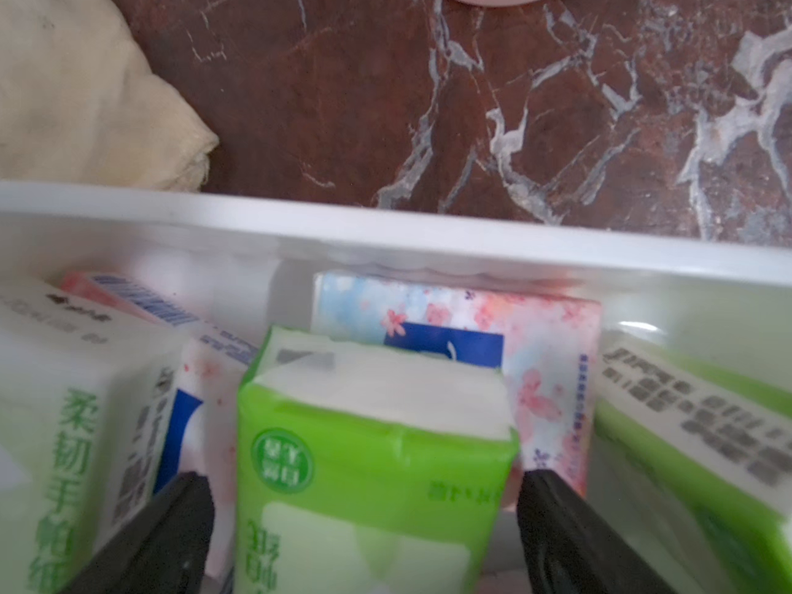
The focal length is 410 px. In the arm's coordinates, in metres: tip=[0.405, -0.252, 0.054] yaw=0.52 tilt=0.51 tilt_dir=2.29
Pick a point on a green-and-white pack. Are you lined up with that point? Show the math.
Green-and-white pack: at (369, 531)
Where the gripper would land: (363, 491)
Gap right in the picture ≈ 0.004 m
Gap up in the picture ≈ 0.002 m
Picture right, in the arm's axes = (cos(yaw), sin(yaw)) = (cos(0.52), sin(0.52)) = (0.868, 0.497)
Picture up, in the arm's axes = (-sin(yaw), cos(yaw)) = (-0.497, 0.868)
Move = gap right * picture right + gap up * picture up = 0.004 * (0.868, 0.497) + 0.002 * (-0.497, 0.868) = (0.002, 0.004) m
Goal = tip + move = (0.405, -0.252) + (0.002, 0.004) = (0.407, -0.248) m
Length of the move = sqrt(0.002^2 + 0.004^2) = 0.004 m
Lined up (within 0.02 m)? 0.004 < 0.02, so yes
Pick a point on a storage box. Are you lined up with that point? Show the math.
Storage box: at (350, 217)
Where the gripper would land: (363, 491)
Gap right in the picture ≈ 0.002 m
Gap up in the picture ≈ 0.055 m
Picture right, in the arm's axes = (cos(yaw), sin(yaw)) = (cos(0.52), sin(0.52)) = (0.868, 0.497)
Picture up, in the arm's axes = (-sin(yaw), cos(yaw)) = (-0.497, 0.868)
Move = gap right * picture right + gap up * picture up = 0.002 * (0.868, 0.497) + 0.055 * (-0.497, 0.868) = (-0.026, 0.049) m
Goal = tip + move = (0.405, -0.252) + (-0.026, 0.049) = (0.379, -0.203) m
Length of the move = sqrt((-0.026)^2 + 0.049^2) = 0.055 m
Lined up (within 0.02 m)? 0.055 >= 0.02, so no
